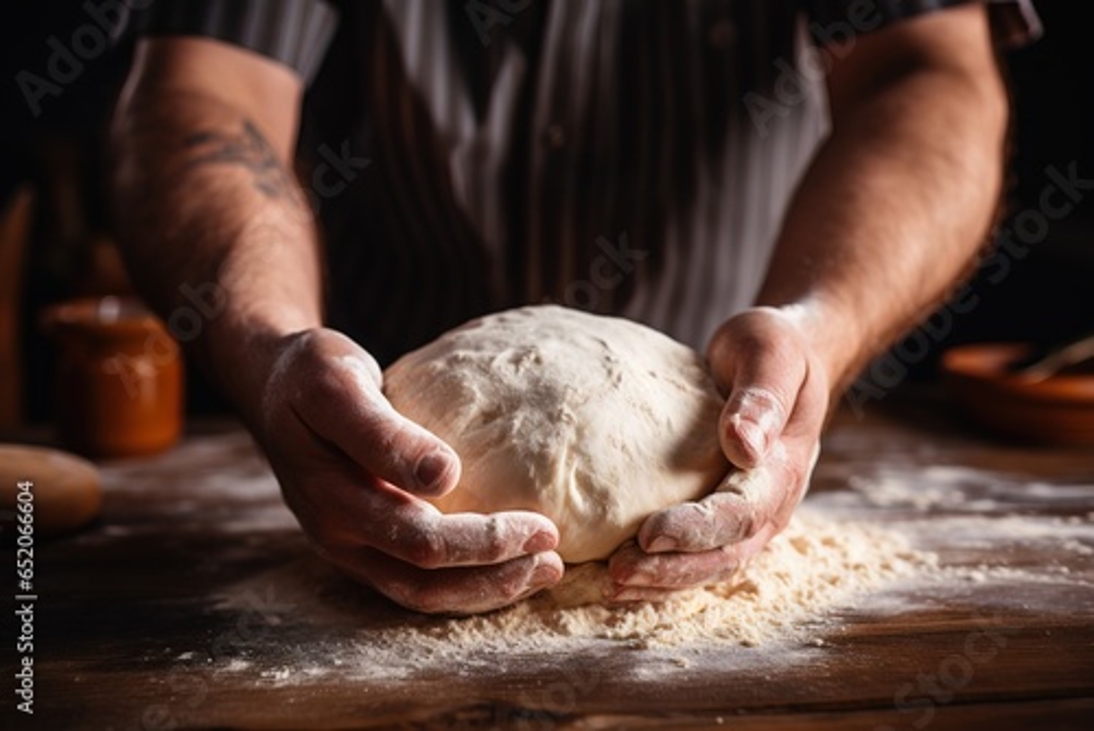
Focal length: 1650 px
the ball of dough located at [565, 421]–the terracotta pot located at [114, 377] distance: 46.4cm
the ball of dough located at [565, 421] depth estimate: 85.5cm
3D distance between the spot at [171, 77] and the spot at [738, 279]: 43.6cm
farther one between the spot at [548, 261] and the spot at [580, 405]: the spot at [548, 261]
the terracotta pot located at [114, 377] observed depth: 119.0cm
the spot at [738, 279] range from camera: 123.6cm
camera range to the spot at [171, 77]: 110.3cm
